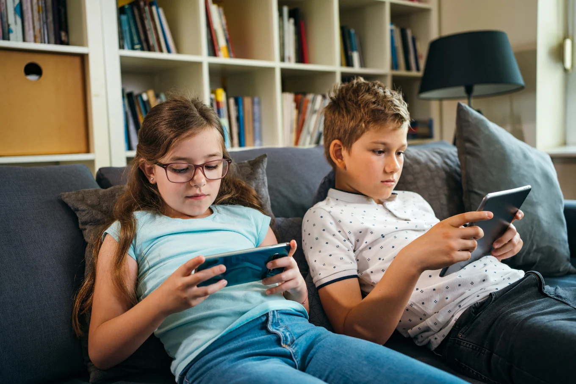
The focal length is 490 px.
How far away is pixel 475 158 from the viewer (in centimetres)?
153

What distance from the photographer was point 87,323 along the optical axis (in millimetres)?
1018

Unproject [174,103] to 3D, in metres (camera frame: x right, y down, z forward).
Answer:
(-0.26, -0.21, 1.13)

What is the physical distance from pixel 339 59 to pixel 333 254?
5.87ft

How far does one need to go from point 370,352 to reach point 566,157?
91.4 inches

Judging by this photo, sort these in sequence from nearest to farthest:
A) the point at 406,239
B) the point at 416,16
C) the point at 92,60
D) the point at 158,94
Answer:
the point at 406,239
the point at 92,60
the point at 158,94
the point at 416,16

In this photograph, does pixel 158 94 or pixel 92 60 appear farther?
pixel 158 94

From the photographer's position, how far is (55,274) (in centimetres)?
103

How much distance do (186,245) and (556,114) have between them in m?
2.60

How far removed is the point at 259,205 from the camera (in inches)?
49.6

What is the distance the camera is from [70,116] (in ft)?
6.36

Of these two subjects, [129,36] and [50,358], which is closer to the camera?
[50,358]

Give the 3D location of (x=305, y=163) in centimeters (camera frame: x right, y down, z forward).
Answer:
(6, -9, 163)

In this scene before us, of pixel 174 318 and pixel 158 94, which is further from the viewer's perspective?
pixel 158 94

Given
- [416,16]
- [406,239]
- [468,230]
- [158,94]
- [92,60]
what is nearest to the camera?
[468,230]

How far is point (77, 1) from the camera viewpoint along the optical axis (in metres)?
1.93

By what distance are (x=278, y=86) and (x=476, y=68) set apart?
3.18ft

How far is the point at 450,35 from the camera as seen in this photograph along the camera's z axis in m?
2.44

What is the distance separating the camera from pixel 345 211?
121 centimetres

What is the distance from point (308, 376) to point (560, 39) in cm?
279

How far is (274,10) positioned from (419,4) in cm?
112

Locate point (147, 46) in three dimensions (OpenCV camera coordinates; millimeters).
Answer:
(-627, -647, 2168)

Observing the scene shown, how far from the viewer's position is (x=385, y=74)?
291 centimetres
